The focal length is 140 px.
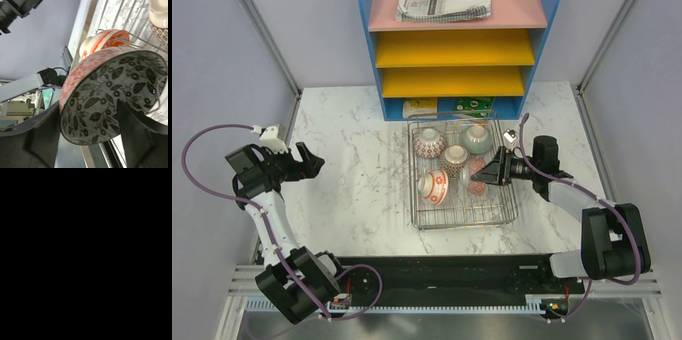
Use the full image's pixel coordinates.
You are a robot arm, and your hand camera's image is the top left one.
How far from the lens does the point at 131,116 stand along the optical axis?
0.316ft

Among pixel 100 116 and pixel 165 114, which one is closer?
pixel 100 116

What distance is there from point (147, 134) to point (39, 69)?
909mm

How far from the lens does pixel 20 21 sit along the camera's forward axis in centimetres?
71.2

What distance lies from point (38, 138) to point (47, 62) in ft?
2.80

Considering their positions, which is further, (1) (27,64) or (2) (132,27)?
(1) (27,64)

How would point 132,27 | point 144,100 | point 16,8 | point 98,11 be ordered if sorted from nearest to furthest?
point 144,100 → point 132,27 → point 16,8 → point 98,11

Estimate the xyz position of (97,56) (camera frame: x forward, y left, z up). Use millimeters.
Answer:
(116, -11, 23)

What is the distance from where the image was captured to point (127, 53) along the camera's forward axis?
0.12 m

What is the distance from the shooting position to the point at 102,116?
0.568ft

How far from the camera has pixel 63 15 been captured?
0.75 metres

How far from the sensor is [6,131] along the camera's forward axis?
7.4cm

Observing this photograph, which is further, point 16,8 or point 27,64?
point 27,64

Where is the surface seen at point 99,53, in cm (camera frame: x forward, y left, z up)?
(12.0, -1.4, 2.7)

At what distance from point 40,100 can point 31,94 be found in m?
0.10

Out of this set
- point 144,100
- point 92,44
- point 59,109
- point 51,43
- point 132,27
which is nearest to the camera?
point 59,109

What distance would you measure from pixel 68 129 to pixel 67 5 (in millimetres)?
747

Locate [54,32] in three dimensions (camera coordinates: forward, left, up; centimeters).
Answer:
(79.4, 16.7, 29.4)

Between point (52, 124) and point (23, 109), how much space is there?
14.099ft

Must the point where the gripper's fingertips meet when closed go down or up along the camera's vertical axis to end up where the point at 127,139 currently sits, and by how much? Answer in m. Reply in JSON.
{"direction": "down", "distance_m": 0.023}

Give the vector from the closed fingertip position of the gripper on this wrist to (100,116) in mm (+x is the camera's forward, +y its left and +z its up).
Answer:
(23, -14, -20)

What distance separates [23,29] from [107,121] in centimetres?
74.7

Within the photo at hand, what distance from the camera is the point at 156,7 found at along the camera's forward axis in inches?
5.94

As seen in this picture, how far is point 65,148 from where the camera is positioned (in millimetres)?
641

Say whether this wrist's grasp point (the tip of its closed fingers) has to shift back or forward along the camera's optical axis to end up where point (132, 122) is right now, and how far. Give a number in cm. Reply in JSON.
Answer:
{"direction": "back", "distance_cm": 5.6}

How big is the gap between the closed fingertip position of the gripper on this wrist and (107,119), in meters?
0.04

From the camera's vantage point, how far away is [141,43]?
0.28m
